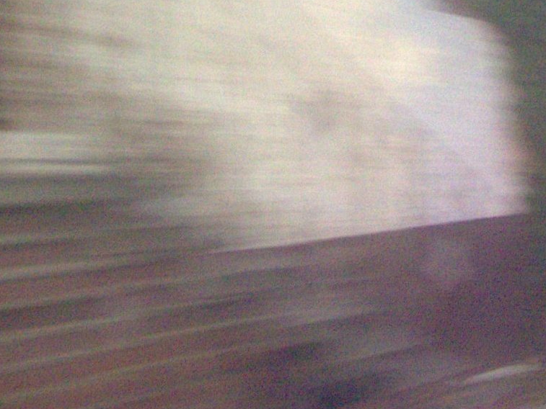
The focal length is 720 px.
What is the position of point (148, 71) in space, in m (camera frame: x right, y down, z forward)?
(-0.61, -0.65, 3.69)

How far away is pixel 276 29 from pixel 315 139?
0.65 metres

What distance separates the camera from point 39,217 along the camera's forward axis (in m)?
2.17

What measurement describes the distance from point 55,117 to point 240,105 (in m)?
0.95

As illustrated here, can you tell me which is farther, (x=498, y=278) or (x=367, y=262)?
(x=498, y=278)

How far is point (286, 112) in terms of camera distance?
416 cm

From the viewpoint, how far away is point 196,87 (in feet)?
12.6

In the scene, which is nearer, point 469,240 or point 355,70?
point 355,70

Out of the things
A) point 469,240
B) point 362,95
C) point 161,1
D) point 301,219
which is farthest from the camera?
point 469,240

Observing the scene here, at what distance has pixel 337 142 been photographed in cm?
435

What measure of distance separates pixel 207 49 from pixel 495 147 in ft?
7.73

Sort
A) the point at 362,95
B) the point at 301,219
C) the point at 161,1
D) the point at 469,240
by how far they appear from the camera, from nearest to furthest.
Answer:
the point at 161,1
the point at 301,219
the point at 362,95
the point at 469,240

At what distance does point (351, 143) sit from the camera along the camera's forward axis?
173 inches

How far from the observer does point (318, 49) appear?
428cm

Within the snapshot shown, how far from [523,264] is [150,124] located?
301 cm

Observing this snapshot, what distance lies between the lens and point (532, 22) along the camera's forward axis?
16.6ft

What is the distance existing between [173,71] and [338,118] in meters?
1.09

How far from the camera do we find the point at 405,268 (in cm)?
458

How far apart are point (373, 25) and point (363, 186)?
0.99 meters

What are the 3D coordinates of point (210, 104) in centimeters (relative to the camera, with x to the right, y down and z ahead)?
(-32, -52, 389)

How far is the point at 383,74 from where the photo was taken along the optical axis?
450 centimetres

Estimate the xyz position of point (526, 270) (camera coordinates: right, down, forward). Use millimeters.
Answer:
(1905, 478, 5201)

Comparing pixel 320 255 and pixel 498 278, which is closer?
pixel 320 255
